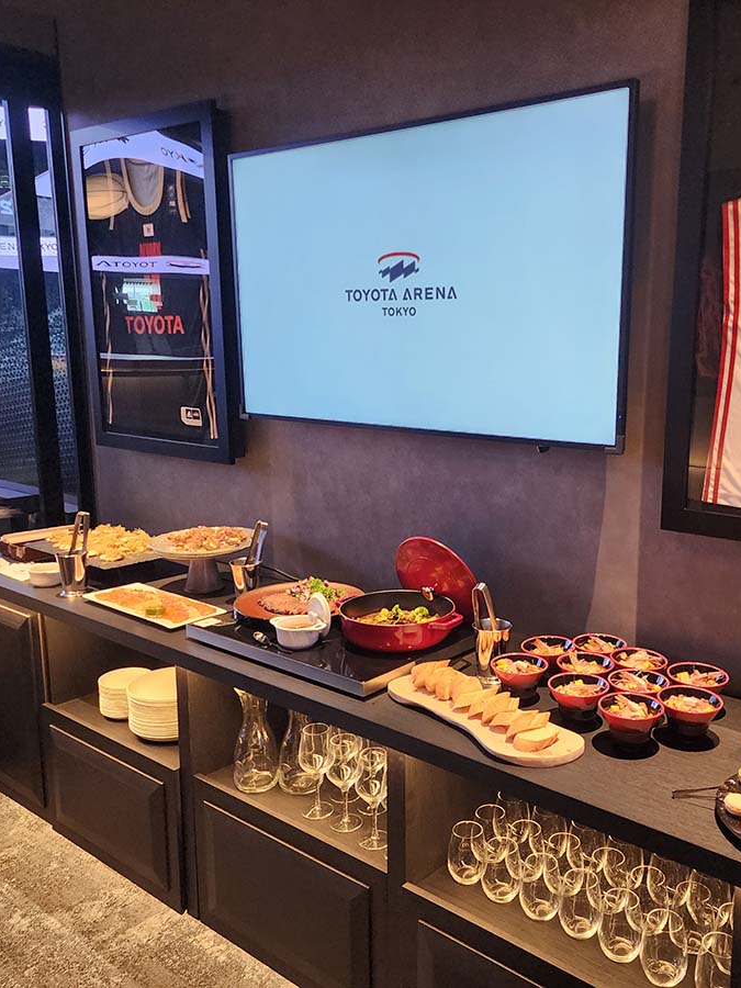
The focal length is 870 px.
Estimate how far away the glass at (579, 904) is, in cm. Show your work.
Edge pixels: (579, 868), (579, 940)
Actual size ≈ 13.0 cm
Size in the image = 940 - 868 = 72 px
Depth = focal length × actual size / size in the image = 870 × 13.0 / 72 = 157.1 cm
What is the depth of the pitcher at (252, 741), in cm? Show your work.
Edge pixels: (256, 695), (255, 794)
Actual size ≈ 23.7 cm
Size in the image = √((256 - 255)² + (794 - 695)²) = 99 px
Depth = focal length × actual size / size in the image = 870 × 23.7 / 99 = 208.3 cm
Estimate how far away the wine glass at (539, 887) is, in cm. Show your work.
Edge pixels: (541, 851), (538, 922)
Actual size ≈ 13.2 cm
Size in the image = √((541 - 538)² + (922 - 851)²) = 71 px
Depth = focal length × actual size / size in the image = 870 × 13.2 / 71 = 161.7 cm
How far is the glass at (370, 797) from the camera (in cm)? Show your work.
Edge pixels: (371, 746), (371, 850)
Actual size ≈ 22.2 cm
Size in the image = 850 - 746 = 104 px
Depth = focal length × actual size / size in the image = 870 × 22.2 / 104 = 185.7 cm
